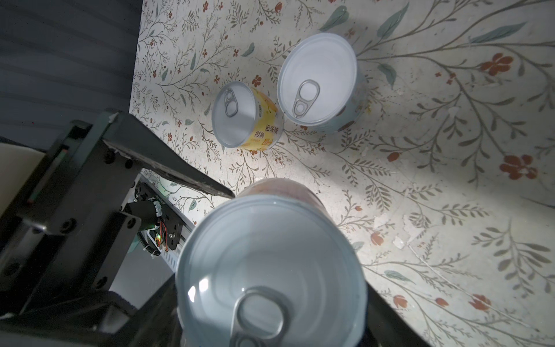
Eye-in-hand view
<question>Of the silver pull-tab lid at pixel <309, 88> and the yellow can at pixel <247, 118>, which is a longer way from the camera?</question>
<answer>yellow can</answer>
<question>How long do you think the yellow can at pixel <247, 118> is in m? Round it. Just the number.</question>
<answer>0.09</answer>
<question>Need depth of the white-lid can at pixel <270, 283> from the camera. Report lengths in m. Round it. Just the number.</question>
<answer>0.07</answer>
